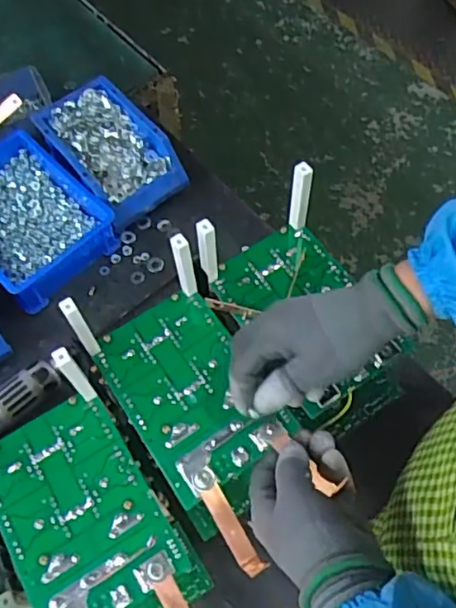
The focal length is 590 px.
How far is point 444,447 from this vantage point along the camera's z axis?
1.492ft

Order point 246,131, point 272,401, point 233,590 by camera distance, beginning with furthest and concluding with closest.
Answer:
point 246,131 → point 233,590 → point 272,401

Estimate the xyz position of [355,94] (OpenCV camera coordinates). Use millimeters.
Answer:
(381, -625, 1744)

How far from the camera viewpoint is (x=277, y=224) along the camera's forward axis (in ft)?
5.302

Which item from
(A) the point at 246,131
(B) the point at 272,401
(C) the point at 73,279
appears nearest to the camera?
(B) the point at 272,401

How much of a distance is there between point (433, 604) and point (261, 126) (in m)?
1.496

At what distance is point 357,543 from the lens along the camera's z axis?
39.5cm

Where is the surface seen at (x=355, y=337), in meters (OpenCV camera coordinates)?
(0.091, 0.024, 0.421)

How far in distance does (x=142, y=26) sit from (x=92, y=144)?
1351 mm

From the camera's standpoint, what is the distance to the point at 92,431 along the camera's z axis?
488 mm

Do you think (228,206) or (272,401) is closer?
(272,401)

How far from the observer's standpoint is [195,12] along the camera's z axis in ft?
6.247

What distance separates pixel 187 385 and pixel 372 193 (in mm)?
1234

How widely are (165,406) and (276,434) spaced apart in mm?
94

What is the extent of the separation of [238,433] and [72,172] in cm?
38.8

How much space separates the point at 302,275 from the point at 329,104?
1.335 meters

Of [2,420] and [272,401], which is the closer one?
[272,401]

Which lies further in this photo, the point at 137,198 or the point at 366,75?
the point at 366,75

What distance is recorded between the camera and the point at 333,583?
373 millimetres

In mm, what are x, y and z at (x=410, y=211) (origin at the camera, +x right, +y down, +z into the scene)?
(482, -246, 1560)

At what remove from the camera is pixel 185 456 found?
1.556 ft

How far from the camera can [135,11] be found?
1905 mm

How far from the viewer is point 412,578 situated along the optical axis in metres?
0.372
